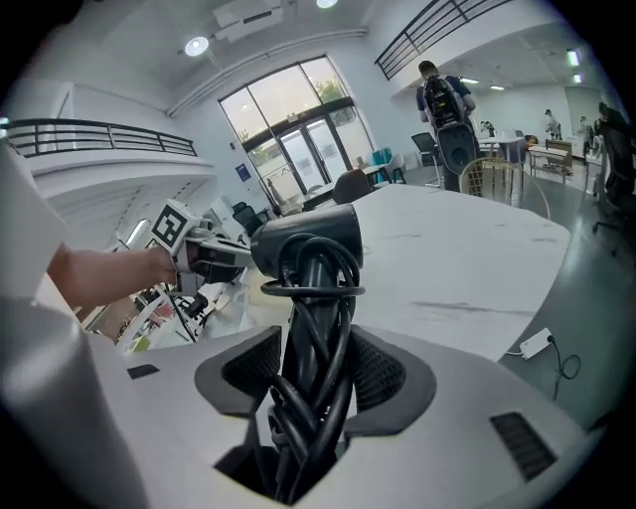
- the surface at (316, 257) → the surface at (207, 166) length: 4921 mm
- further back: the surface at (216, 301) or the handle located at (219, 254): The surface at (216, 301)
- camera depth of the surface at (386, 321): 185 mm
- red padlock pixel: Not in this picture
